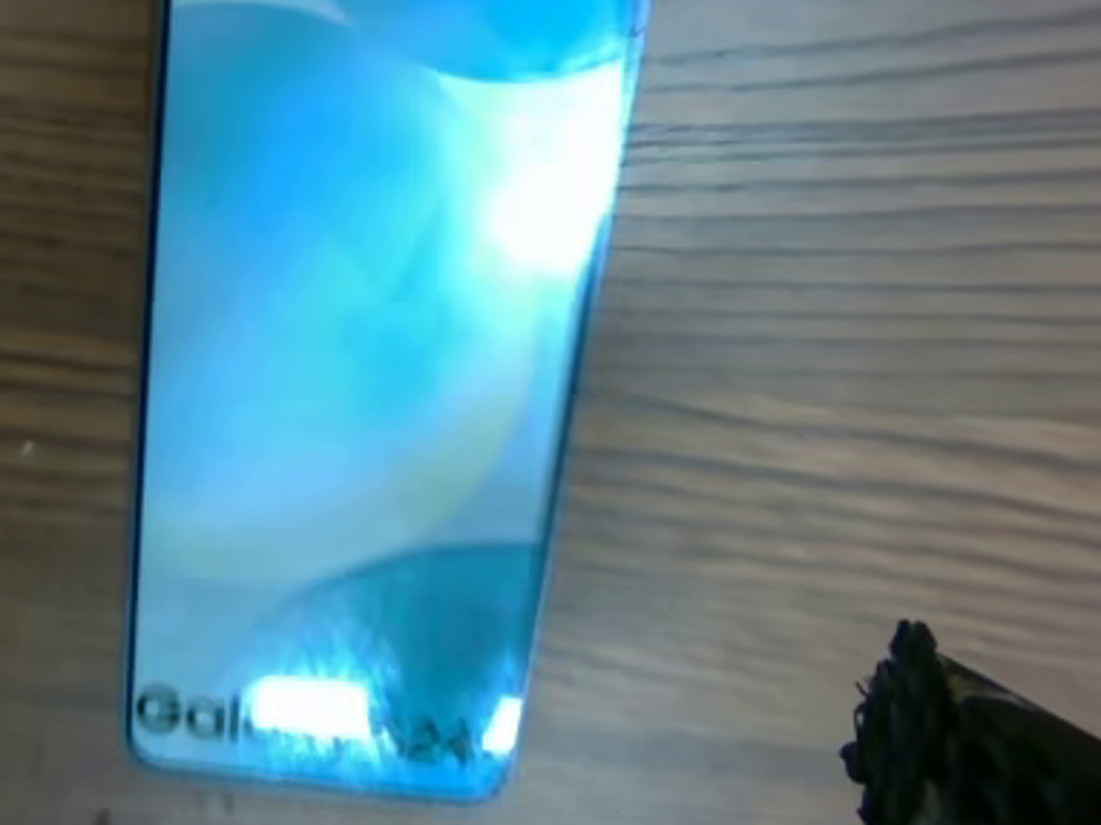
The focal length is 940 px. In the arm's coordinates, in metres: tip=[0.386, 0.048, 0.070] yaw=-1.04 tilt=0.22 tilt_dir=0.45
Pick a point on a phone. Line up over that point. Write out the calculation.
Phone: pixel (395, 61)
Going straight down, the gripper lands at: (427, 462)
Offset right in the image ≈ -0.005 m
Offset up in the image ≈ 0.067 m
Image right, in the arm's axes = (cos(yaw), sin(yaw)) = (cos(-1.04), sin(-1.04)) = (0.506, -0.862)
Image up, in the arm's axes = (-sin(yaw), cos(yaw)) = (0.862, 0.506)
Move = offset right × image right + offset up × image up = -0.005 × (0.506, -0.862) + 0.067 × (0.862, 0.506) = (0.055, 0.038) m
Target = tip + move = (0.386, 0.048) + (0.055, 0.038) = (0.441, 0.086) m
Length of the move = √(0.055² + 0.038²) = 0.067 m
Already lined up (within 0.02 m)? 0.067 ≥ 0.02, so no
